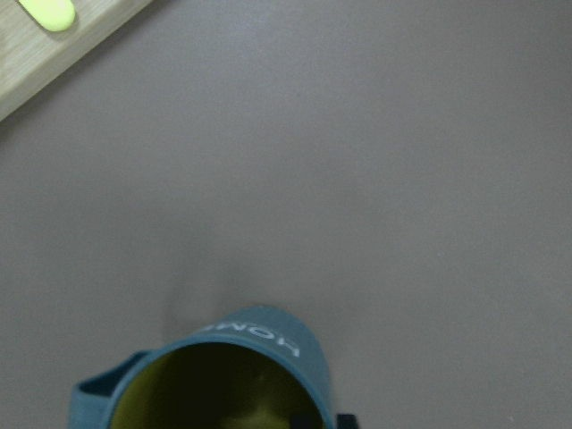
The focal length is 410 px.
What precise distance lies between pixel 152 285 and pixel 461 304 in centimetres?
18.0

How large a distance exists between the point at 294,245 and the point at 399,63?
126 mm

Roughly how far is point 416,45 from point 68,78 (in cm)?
21.7

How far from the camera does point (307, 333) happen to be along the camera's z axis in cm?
22.9

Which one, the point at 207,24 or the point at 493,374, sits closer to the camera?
the point at 493,374

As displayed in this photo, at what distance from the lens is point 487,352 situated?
0.762 feet

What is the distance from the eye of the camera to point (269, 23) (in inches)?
10.07

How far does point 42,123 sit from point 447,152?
249 mm

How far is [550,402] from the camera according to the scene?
228 mm

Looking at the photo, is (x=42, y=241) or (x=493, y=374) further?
(x=42, y=241)

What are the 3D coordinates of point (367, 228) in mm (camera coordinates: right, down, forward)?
(47, 9, 242)

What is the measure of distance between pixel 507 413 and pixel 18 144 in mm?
331

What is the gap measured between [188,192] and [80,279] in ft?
0.27

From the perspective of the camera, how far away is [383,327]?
0.778 feet

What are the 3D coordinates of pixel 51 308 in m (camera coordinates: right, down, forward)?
(-0.142, 0.058, 0.249)

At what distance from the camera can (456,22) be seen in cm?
24.9

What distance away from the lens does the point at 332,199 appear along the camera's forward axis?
0.803 ft

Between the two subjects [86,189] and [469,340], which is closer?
[469,340]

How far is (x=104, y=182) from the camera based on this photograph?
25.4 cm

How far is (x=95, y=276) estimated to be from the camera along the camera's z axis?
249 mm

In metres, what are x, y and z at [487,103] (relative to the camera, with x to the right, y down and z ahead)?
(0.118, -0.065, 0.244)
